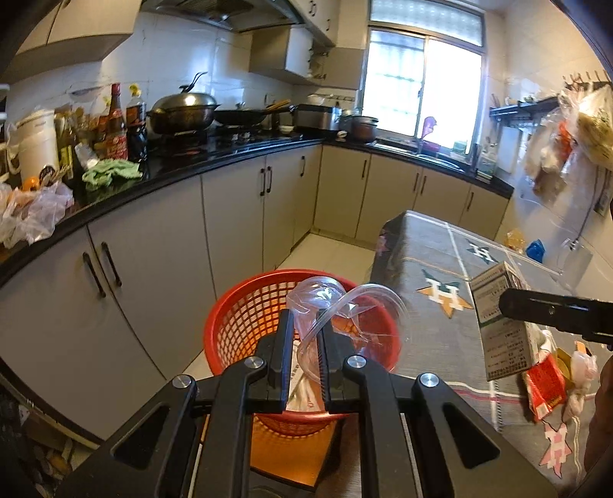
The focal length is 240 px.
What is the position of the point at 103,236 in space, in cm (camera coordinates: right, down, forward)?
(-46.5, -4.2, 39.4)

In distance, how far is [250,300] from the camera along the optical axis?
30.0 centimetres

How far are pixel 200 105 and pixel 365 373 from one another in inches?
39.19

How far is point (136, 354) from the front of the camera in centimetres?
55.2

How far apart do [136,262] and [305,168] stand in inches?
46.07

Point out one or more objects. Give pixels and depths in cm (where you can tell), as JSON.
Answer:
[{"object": "crumpled clear plastic cup", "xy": [344, 306]}, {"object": "cluttered black counter", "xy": [114, 188], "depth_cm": 41.3}, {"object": "red carton", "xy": [544, 383]}, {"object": "red mesh basket", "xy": [245, 317]}, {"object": "box", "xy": [502, 317]}]

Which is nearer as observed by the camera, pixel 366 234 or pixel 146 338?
pixel 146 338

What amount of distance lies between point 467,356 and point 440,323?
6.0 centimetres

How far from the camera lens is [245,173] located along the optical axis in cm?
87.0

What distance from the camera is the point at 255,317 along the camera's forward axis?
317 millimetres

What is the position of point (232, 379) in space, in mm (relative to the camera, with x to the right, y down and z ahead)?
(-24, 41, 67)

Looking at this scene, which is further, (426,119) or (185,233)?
(426,119)

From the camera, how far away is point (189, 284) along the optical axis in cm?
74.6

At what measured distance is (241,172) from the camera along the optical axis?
0.847m

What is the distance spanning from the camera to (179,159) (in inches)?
24.98

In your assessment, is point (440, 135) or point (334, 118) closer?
point (334, 118)

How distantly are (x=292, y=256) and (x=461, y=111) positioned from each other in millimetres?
1978

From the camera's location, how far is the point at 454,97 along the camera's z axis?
1429 mm
